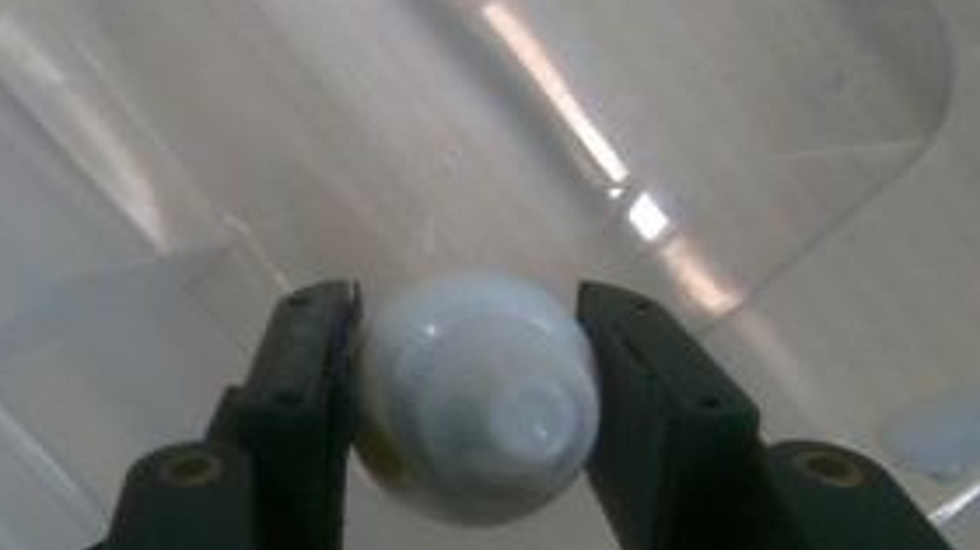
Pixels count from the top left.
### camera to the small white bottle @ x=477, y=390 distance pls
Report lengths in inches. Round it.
Approximately 3 in.

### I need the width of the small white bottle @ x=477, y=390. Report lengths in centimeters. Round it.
Around 3 cm across.

